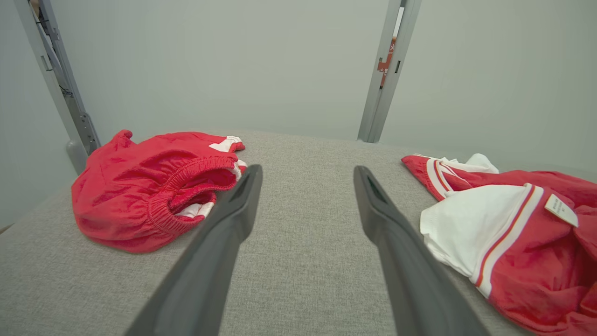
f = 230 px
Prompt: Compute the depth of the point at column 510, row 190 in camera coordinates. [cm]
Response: roughly 23.6 centimetres

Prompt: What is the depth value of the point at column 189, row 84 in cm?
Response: roughly 69.7 centimetres

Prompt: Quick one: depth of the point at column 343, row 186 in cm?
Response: roughly 30.9 centimetres

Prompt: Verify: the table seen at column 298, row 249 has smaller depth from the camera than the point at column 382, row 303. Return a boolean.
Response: false

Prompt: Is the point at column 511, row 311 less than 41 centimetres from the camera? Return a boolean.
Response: true

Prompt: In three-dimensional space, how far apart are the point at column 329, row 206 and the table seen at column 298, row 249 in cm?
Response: roughly 7.0 centimetres

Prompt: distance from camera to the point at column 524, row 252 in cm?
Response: roughly 21.4 centimetres

